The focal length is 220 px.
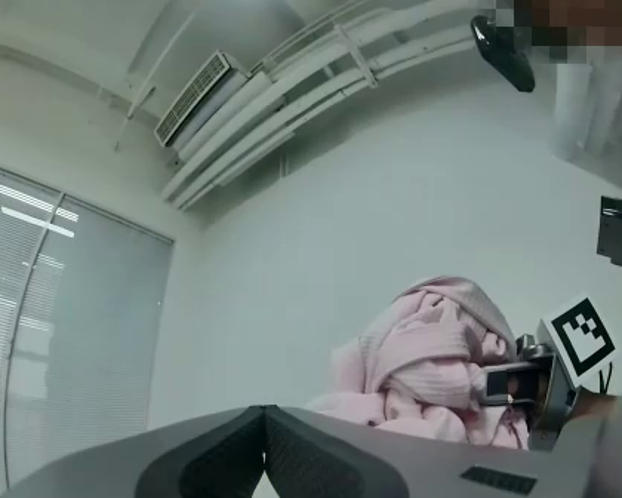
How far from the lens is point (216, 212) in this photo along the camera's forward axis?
2.246 meters

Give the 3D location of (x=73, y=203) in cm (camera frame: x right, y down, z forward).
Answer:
(-181.3, -47.9, 117.5)

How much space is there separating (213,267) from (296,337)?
1.102m

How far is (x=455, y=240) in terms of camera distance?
936 millimetres

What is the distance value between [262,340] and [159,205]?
5.459ft

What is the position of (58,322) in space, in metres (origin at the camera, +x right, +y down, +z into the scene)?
(-1.689, 0.412, 0.854)

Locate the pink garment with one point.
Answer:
[439, 360]

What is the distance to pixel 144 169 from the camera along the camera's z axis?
1.817m

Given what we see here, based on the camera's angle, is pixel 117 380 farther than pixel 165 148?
No

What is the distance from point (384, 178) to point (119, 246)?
1.985 metres

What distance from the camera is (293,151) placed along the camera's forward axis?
6.155 feet

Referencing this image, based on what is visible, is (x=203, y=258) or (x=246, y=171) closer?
(x=203, y=258)

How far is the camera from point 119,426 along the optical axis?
90.0cm

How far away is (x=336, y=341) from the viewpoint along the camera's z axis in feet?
3.267

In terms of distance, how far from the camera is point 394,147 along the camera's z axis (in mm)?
1326

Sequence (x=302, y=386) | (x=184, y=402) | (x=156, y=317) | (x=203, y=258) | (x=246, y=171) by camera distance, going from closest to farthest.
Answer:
(x=302, y=386)
(x=184, y=402)
(x=156, y=317)
(x=203, y=258)
(x=246, y=171)

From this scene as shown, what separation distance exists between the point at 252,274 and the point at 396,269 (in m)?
0.930

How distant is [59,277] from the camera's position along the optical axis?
0.958 meters
